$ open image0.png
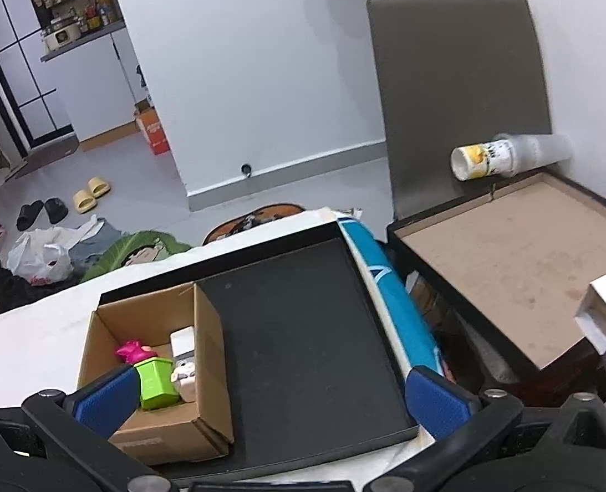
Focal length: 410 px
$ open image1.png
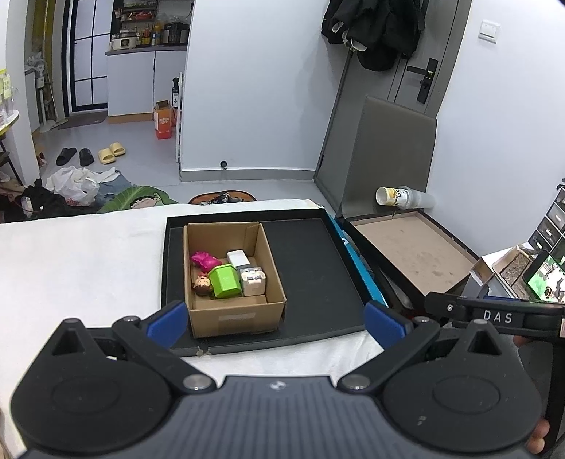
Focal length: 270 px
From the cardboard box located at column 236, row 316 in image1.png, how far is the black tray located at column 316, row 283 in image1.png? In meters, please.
0.237
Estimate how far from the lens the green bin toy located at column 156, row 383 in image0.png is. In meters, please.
0.455
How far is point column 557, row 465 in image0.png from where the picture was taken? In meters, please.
0.054
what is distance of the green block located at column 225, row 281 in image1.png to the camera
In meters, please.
0.484
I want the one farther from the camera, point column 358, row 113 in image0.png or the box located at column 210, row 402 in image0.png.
point column 358, row 113 in image0.png
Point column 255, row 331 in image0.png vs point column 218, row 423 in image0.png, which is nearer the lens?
point column 218, row 423 in image0.png
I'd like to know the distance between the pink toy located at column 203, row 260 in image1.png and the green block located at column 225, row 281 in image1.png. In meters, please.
0.077
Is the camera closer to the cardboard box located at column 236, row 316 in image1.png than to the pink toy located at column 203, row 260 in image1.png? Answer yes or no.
yes
